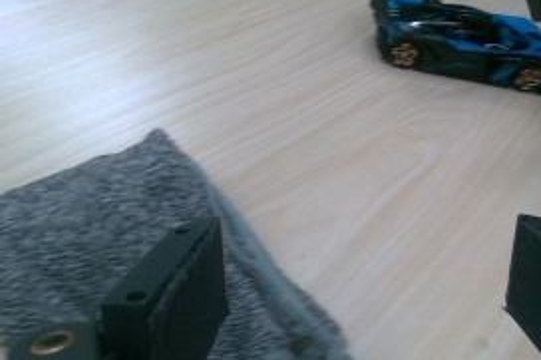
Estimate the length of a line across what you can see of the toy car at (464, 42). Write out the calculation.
Actual size ≈ 5.2 cm
Edge pixels: (454, 77), (474, 8)
Apparent size = √((474 - 454)² + (77 - 8)²) = 72 px
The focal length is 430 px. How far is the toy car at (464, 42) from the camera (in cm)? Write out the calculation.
Depth = focal length × actual size / apparent size = 430 × 5.2 / 72 = 31.1 cm
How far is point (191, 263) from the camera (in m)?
0.082
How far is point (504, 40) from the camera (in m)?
0.303
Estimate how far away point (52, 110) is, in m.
0.241
